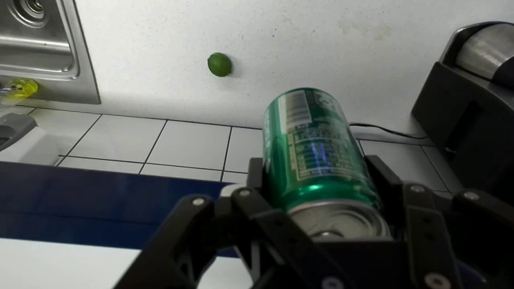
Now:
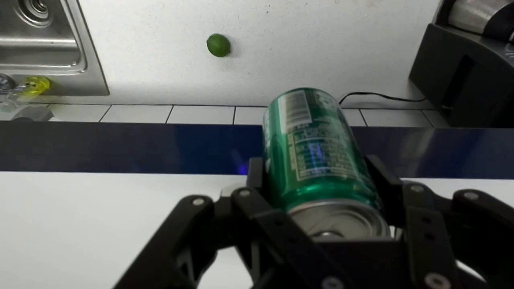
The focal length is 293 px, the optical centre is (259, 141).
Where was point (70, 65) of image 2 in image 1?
[62, 70]
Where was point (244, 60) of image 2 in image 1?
[245, 81]
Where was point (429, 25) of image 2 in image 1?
[436, 63]
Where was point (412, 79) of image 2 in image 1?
[415, 114]
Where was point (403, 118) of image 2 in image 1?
[401, 152]
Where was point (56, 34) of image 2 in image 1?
[50, 36]
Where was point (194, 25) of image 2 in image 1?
[196, 42]
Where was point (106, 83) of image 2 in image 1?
[98, 92]
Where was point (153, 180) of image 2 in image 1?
[132, 256]
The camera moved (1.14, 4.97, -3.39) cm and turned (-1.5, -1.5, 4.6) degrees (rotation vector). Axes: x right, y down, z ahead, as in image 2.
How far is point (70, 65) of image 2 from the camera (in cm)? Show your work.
In image 1: (62, 70)
Lens distortion: small
Without the rotation = (62, 70) rotated by (1.5, 1.5, -4.6) degrees = (67, 79)
Shift in y = 79 - 65 = 14 px
Pixels from centre = 79 - 141 = -62 px
Depth = (focal length * move down - pixels from centre * move ahead) / shift = (293 * 4.97 - (-62) * (-3.39)) / 14 = (1456.21 - 210.18) / 14 = 1246.03 / 14 = 89.0 cm
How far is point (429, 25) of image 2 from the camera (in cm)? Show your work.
In image 1: (436, 63)
Lens distortion: small
Without the rotation = (436, 63) rotated by (1.5, 1.5, -4.6) degrees = (441, 39)
Shift in y = 39 - 25 = 14 px
Pixels from centre = 39 - 141 = -102 px
Depth = (focal length * move down - pixels from centre * move ahead) / shift = (293 * 4.97 - (-102) * (-3.39)) / 14 = (1456.21 - 345.78) / 14 = 1110.43 / 14 = 79.3 cm
